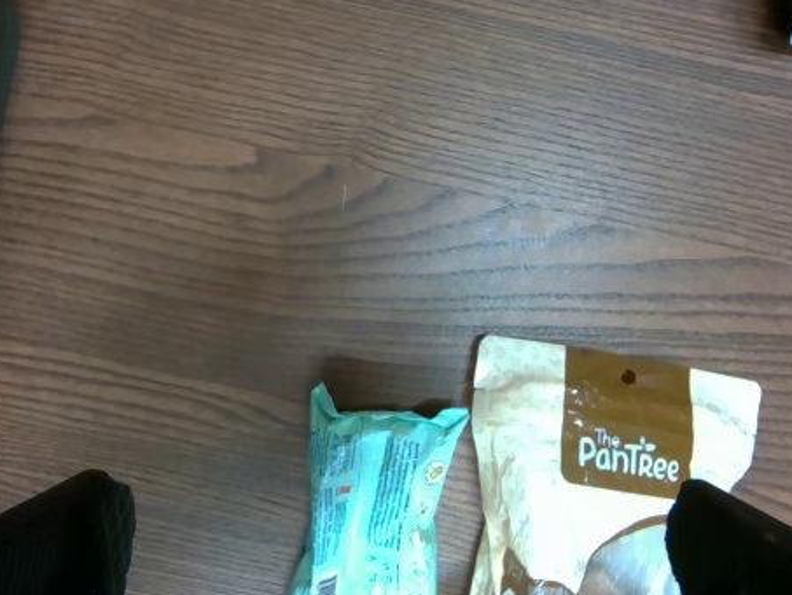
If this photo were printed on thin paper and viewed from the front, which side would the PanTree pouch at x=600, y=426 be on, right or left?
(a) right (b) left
(a) right
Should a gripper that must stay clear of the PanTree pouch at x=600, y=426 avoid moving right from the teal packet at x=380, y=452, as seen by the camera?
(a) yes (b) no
(a) yes
